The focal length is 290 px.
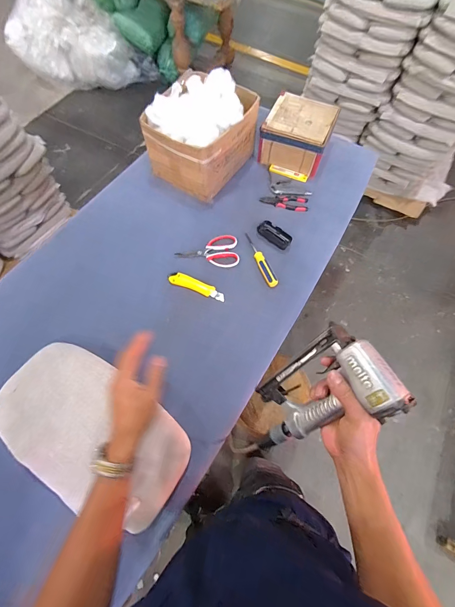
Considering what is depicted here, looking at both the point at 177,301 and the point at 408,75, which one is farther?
the point at 408,75

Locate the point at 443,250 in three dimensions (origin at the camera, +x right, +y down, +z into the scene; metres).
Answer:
(1.348, -0.327, 1.790)

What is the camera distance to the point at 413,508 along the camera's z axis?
4.002 feet

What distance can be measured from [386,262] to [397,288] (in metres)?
0.26

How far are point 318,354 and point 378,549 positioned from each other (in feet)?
0.72

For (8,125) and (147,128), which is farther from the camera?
(8,125)

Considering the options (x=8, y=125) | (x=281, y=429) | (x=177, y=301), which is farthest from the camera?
(x=8, y=125)

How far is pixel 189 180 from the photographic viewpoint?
0.90m

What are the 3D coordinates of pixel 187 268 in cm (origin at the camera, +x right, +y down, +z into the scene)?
(-11.7, -10.2, 84.7)

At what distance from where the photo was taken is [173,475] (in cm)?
59.9

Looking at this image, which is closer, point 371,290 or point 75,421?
point 75,421

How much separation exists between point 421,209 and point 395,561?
2075mm

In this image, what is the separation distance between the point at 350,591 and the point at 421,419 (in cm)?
134.6

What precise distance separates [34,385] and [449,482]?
162.6 cm

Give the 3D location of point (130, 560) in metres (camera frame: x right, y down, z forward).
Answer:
(-0.182, 0.480, 0.537)

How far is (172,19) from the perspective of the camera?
204.0cm

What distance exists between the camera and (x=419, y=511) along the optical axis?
3.964 ft

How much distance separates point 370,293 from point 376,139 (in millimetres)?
907

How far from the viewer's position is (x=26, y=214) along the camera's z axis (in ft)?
5.05

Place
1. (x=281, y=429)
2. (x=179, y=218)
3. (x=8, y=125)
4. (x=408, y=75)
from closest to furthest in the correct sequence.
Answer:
1. (x=281, y=429)
2. (x=179, y=218)
3. (x=8, y=125)
4. (x=408, y=75)

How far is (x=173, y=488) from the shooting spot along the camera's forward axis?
599mm

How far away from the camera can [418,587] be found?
0.970 feet

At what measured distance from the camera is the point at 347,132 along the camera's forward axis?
1717 mm
